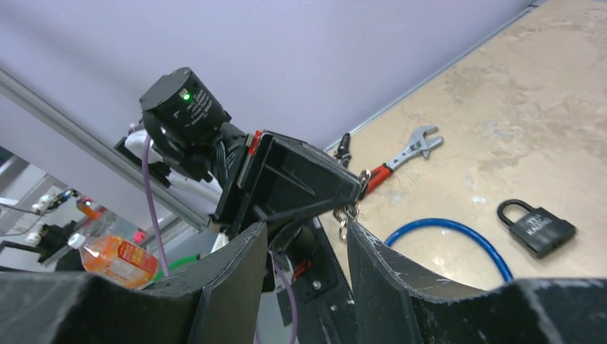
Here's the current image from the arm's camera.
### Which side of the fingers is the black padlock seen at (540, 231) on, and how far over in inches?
11.8 in to the right.

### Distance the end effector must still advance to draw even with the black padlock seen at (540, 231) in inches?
5.4 in.

